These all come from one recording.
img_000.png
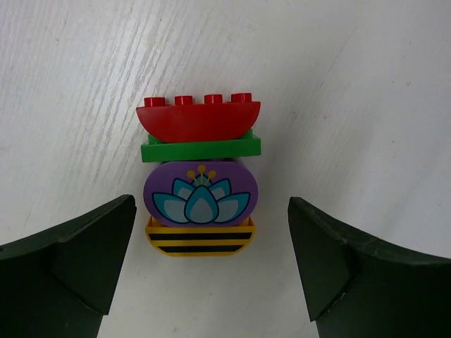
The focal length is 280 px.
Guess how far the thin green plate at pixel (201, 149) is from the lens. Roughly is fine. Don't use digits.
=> Six inches.
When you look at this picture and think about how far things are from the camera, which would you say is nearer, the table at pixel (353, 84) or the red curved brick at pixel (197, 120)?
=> The red curved brick.
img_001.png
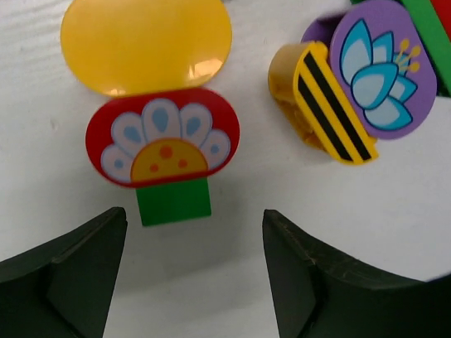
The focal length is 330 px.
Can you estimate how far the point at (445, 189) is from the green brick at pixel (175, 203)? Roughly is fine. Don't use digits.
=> Seven inches.
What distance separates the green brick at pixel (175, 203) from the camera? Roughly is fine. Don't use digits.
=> Six inches.
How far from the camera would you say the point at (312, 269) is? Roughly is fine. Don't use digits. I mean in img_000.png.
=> Four inches.
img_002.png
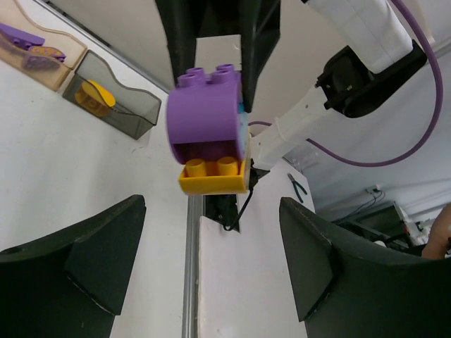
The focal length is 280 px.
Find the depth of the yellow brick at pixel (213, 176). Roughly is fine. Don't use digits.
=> Five inches.
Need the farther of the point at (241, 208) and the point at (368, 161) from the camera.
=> The point at (368, 161).
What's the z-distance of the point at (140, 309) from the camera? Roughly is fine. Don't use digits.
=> Sixteen inches.
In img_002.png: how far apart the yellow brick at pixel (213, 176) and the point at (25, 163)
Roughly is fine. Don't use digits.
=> Fifteen inches.
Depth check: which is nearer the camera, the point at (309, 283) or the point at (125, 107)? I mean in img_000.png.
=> The point at (309, 283).
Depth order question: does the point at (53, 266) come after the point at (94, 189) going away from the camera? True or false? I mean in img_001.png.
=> False.
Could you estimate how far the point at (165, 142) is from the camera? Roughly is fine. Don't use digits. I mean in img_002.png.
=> Twenty-five inches.
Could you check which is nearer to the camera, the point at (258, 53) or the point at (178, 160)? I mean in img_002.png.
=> The point at (178, 160).
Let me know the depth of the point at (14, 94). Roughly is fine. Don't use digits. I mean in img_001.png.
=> Six inches.
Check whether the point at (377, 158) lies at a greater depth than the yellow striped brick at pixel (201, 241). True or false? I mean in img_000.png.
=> True.
